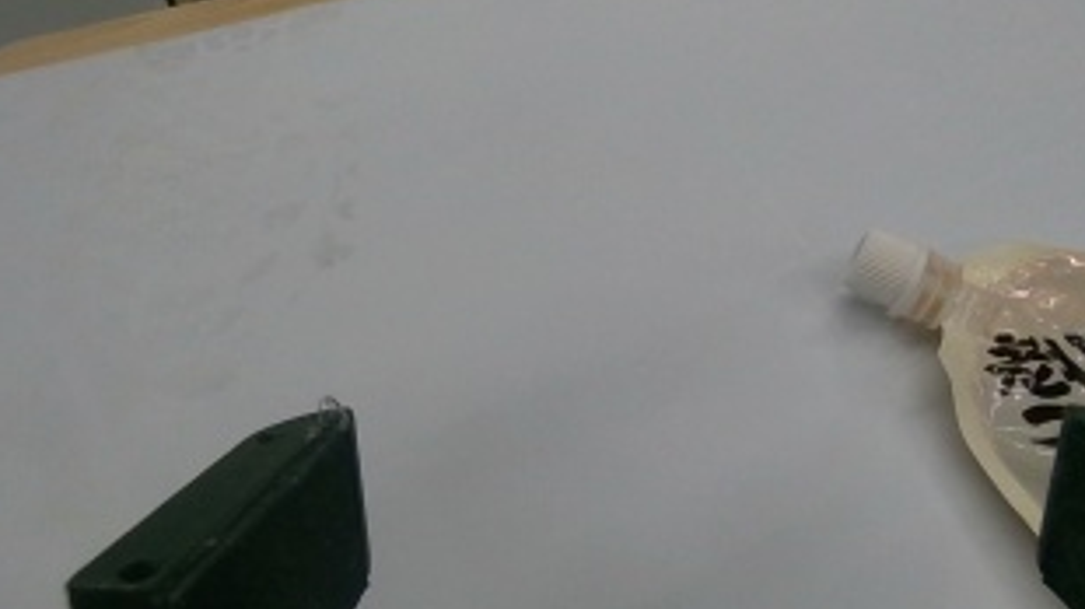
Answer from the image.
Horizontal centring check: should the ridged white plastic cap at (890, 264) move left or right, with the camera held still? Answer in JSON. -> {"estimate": "left"}
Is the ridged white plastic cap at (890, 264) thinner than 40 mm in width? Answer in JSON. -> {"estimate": true}
